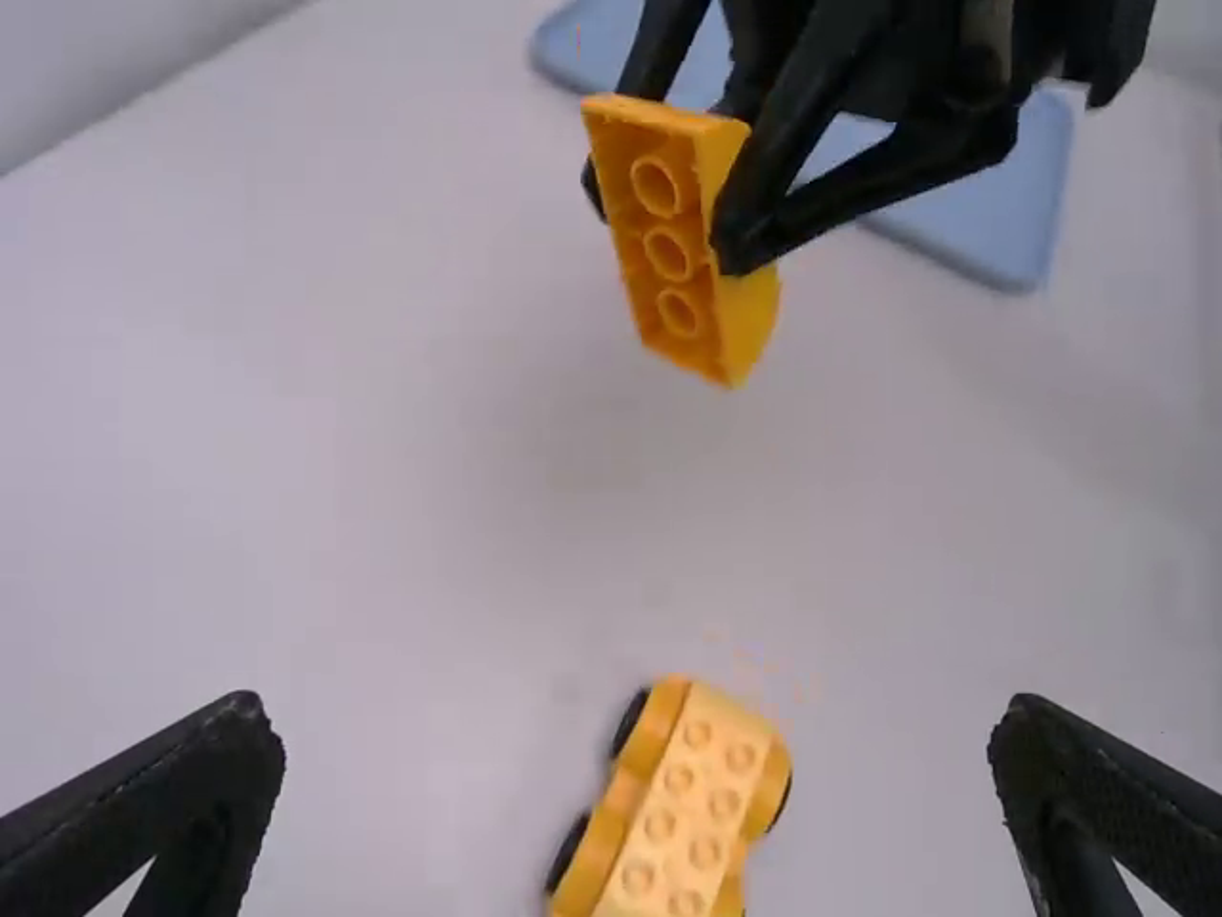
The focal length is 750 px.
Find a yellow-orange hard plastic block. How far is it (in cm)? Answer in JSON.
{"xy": [663, 157], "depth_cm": 13.1}
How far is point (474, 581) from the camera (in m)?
0.30
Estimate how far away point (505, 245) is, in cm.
40.5
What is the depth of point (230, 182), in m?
0.39
